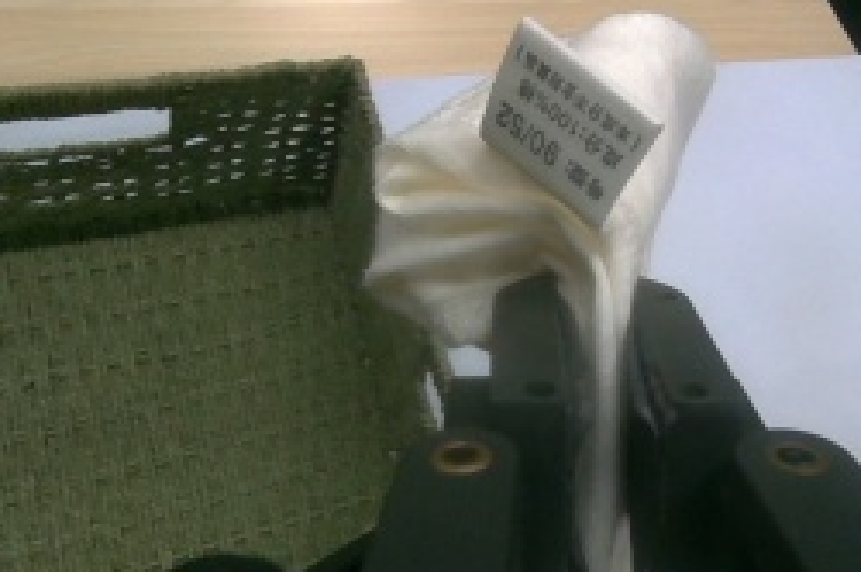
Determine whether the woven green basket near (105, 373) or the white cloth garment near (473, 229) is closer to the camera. the white cloth garment
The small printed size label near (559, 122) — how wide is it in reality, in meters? about 0.015 m
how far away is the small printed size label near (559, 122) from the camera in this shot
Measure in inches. about 3.7 in
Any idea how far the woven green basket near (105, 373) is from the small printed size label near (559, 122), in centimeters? about 34.8 cm
